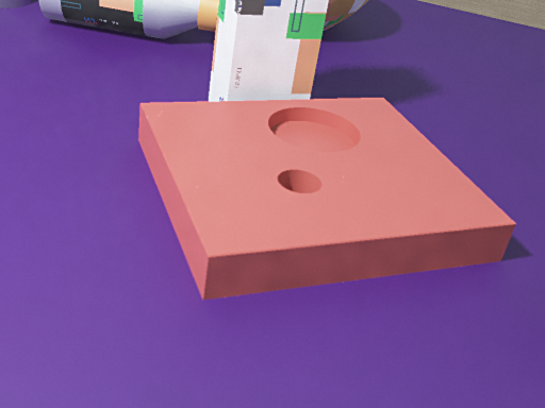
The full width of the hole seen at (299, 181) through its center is 20 mm.
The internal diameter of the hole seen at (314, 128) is 49 mm.
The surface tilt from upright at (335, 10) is 31°.
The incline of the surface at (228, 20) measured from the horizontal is 90°.
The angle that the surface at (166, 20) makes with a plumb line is 13°.
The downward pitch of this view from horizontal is 33°.
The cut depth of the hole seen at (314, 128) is 8 mm.
